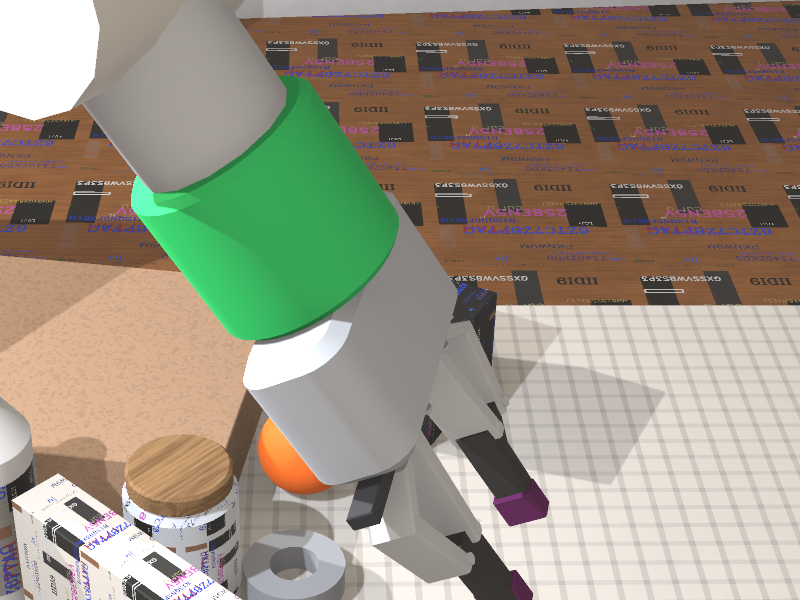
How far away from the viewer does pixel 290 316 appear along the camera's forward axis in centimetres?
50.3

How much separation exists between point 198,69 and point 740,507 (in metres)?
0.719

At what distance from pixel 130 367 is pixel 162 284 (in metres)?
0.114

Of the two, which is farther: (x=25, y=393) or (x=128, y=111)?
(x=25, y=393)

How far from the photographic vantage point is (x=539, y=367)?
122.5 cm

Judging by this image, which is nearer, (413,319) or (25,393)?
(413,319)

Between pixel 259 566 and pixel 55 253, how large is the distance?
1681mm

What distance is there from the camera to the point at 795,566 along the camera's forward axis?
1.037 meters

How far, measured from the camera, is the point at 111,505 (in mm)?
1044

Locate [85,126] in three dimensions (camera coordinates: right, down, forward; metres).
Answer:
(-0.608, -0.335, 2.986)

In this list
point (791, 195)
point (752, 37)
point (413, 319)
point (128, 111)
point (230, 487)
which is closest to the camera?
point (128, 111)

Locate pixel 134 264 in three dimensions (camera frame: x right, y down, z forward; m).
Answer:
(-0.440, -0.059, 2.561)

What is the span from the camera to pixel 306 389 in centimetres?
50.0

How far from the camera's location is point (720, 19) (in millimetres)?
3544

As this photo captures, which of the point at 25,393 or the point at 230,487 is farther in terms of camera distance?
the point at 25,393

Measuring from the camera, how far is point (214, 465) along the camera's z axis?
0.952m

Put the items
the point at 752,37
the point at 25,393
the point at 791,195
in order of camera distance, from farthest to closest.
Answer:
the point at 752,37 > the point at 791,195 > the point at 25,393

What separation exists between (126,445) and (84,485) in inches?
1.54

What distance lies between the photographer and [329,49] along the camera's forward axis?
3333mm

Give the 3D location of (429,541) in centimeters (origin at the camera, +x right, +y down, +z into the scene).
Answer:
(1.0, 8.3, 52.9)

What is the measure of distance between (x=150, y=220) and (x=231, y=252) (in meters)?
0.029

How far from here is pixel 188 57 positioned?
1.537 feet

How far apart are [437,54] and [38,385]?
2.337 meters
